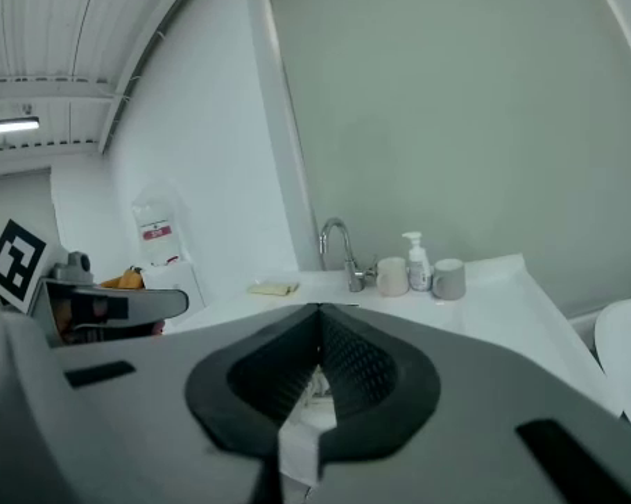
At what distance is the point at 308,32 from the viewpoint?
61.2cm

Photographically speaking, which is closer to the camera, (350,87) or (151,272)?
(350,87)

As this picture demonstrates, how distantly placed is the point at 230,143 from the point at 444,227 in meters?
0.96

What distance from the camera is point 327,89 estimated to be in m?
0.68

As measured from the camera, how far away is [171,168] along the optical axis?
3.869 feet

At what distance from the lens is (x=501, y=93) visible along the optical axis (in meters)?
0.41

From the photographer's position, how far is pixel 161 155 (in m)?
1.21

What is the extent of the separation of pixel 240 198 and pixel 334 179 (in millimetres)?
439

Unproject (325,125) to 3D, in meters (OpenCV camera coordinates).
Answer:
(0.037, -0.512, 0.747)

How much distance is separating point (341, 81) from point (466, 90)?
0.47 meters

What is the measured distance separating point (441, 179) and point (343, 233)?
39.4 cm

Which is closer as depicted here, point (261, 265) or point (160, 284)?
point (261, 265)

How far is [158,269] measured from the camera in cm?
126.5

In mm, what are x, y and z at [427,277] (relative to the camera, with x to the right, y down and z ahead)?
(301, 78, 533)

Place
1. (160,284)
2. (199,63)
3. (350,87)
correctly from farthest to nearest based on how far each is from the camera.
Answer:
(160,284) → (199,63) → (350,87)

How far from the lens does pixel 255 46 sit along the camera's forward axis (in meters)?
0.63

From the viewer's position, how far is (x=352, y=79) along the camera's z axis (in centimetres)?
62.4

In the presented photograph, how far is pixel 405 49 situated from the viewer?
49.1 cm

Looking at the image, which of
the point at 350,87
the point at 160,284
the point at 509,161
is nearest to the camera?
the point at 509,161

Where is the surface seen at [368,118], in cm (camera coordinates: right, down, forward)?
(19.7, -49.0, 65.8)

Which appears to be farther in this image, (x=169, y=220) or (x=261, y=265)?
(x=169, y=220)

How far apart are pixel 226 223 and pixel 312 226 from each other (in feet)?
1.46

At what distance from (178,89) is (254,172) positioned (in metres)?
0.94
